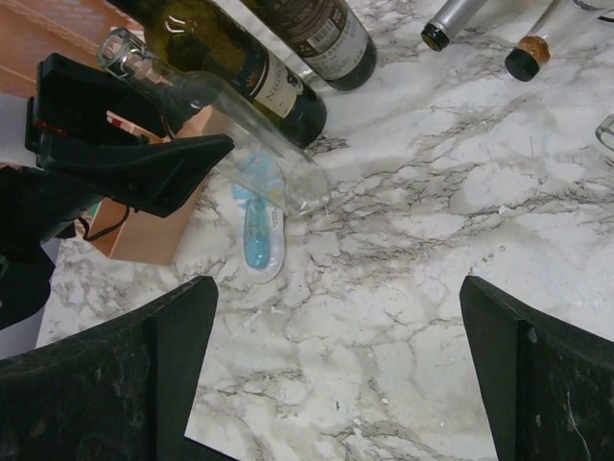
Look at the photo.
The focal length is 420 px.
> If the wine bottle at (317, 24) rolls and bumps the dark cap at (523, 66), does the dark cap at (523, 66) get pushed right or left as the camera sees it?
right
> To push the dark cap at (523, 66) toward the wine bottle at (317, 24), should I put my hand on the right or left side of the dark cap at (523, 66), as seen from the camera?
right
